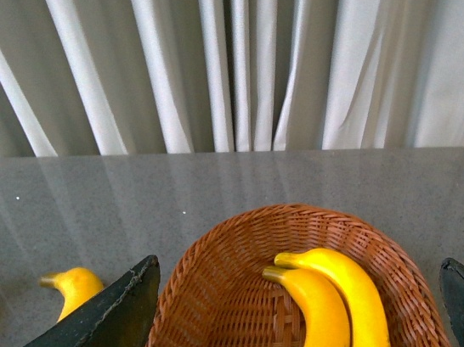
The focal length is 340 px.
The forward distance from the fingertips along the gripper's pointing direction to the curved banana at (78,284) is 182 mm.
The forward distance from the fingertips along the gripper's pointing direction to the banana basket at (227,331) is 141 mm.
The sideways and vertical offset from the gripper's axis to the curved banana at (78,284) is 213 mm to the left and 194 mm down.
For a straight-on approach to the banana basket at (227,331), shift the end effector 52 mm to the left and 214 mm down.
